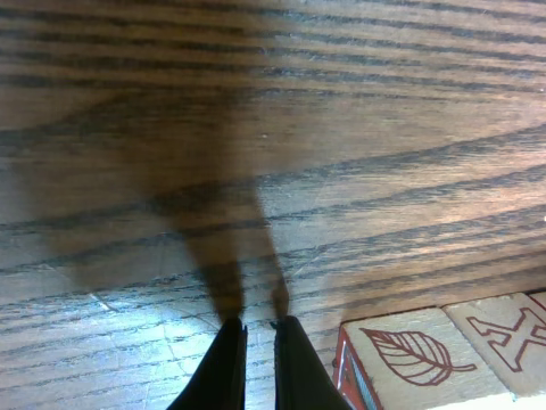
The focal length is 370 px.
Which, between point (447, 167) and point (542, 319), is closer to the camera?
point (447, 167)

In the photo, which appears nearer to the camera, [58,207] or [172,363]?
[58,207]

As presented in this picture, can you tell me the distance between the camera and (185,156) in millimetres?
71

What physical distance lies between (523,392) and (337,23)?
9.1 centimetres

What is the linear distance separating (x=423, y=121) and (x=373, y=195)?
19 mm

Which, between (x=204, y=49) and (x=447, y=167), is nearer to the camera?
(x=204, y=49)

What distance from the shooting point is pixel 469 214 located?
0.310ft

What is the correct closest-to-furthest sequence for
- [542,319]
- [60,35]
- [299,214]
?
1. [60,35]
2. [299,214]
3. [542,319]

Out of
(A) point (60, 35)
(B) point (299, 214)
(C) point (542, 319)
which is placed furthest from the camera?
(C) point (542, 319)

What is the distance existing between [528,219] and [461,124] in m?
0.04

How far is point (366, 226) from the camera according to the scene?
0.09 meters

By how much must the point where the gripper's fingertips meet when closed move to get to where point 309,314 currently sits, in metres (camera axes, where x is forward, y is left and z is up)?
(0.006, -0.015, 0.004)

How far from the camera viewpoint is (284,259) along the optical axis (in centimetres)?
8.9

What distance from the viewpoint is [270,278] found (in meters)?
0.09

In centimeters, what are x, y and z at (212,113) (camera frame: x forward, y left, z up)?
(6.8, 1.1, 1.7)

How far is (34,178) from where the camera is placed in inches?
2.61

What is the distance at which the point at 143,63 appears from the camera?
6.1cm

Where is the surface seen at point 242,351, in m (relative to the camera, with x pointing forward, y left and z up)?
(0.083, 0.007, -0.033)

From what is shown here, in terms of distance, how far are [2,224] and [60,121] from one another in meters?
0.03

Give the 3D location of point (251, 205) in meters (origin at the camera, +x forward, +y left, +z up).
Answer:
(0.080, 0.005, 0.000)

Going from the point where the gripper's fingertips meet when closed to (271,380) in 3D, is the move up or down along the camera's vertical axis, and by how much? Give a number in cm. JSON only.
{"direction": "down", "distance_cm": 1.9}

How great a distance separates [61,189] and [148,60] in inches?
1.17

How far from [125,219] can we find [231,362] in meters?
0.04

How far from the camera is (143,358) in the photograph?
0.10m

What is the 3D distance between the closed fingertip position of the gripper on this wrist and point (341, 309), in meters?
0.03

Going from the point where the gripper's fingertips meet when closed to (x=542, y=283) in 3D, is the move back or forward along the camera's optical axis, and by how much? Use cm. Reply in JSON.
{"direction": "forward", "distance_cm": 2.1}

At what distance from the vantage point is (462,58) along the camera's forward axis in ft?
0.24
